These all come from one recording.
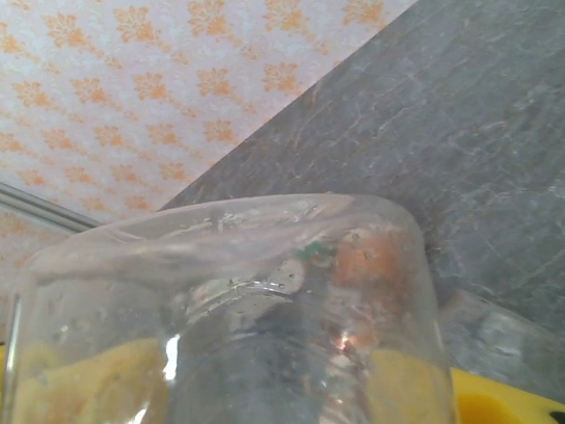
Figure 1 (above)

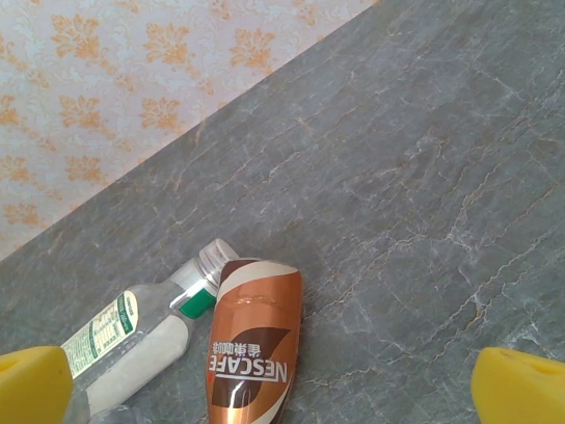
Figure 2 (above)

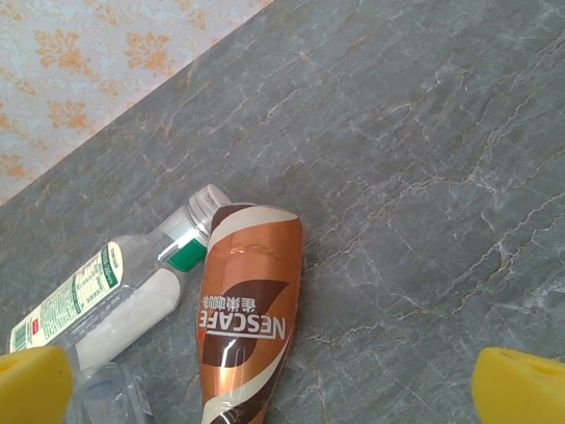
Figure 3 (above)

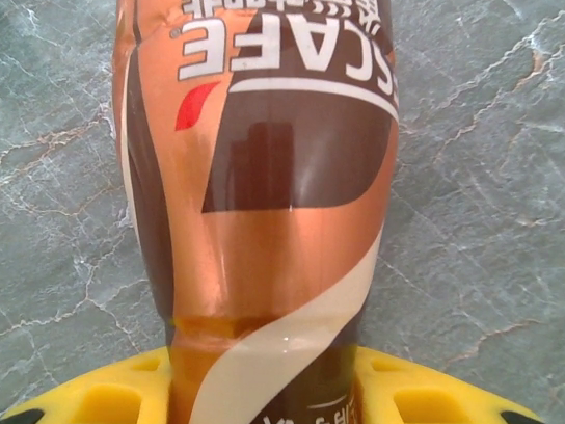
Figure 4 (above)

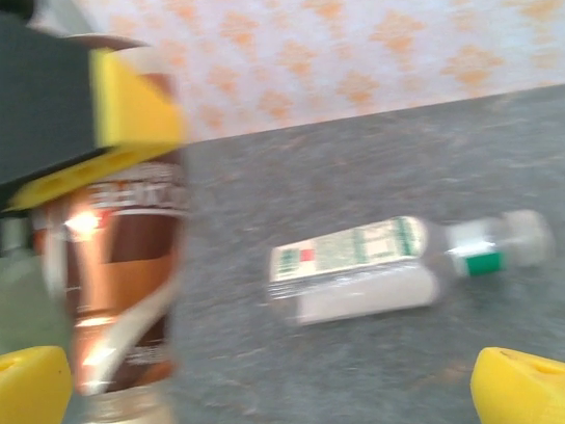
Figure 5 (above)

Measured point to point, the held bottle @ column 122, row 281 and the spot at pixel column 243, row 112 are 57.2 centimeters apart.
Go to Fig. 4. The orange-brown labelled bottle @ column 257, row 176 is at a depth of 6.2 centimeters.
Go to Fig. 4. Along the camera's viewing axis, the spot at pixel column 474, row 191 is 11.5 centimeters out.
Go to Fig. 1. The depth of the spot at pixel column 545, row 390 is 23.1 centimeters.
